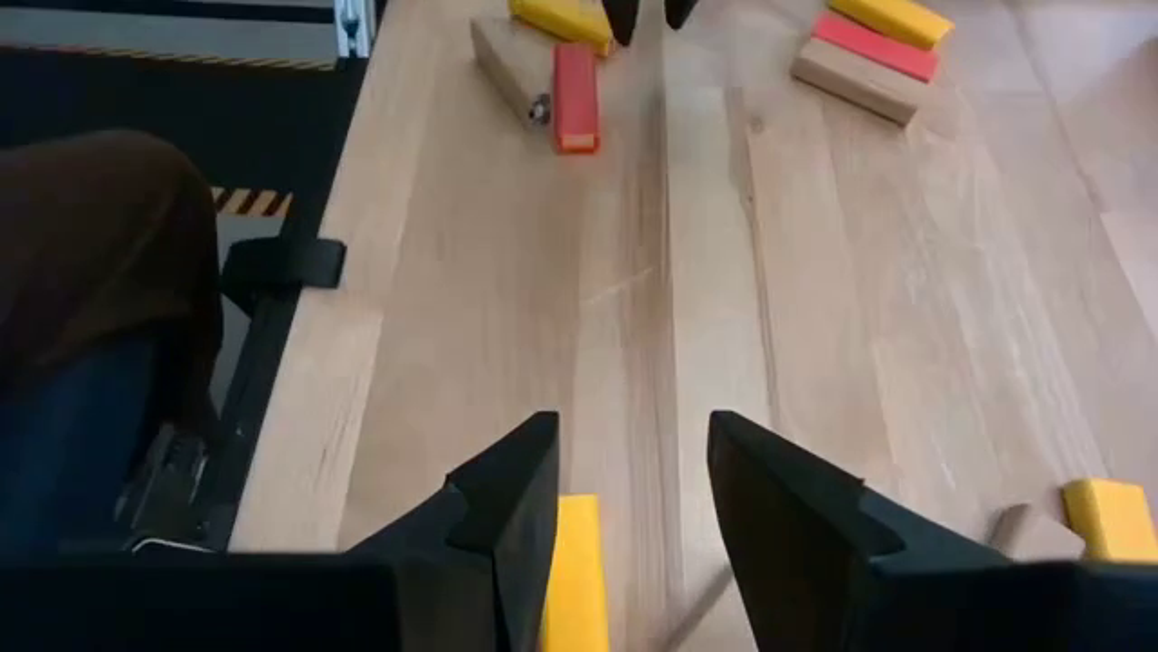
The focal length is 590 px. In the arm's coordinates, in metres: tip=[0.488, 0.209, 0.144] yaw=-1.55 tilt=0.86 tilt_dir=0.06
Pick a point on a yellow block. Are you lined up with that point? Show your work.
Yellow block: pixel (578, 580)
Going straight down, the gripper lands at: (629, 545)
Offset right in the picture: about -0.019 m
Offset up in the picture: about -0.015 m
Picture right, in the arm's axes = (cos(yaw), sin(yaw)) = (cos(-1.55), sin(-1.55)) = (0.021, -1.000)
Picture up, in the arm's axes = (-sin(yaw), cos(yaw)) = (1.000, 0.021)
Move = offset right * picture right + offset up * picture up = -0.019 * (0.021, -1.000) + (-0.015) * (1.000, 0.021) = (-0.015, 0.019) m
Goal = tip + move = (0.488, 0.209) + (-0.015, 0.019) = (0.473, 0.228) m
Length of the move = sqrt((-0.015)^2 + 0.019^2) = 0.024 m
Lined up (within 0.02 m)? 0.024 >= 0.02, so no
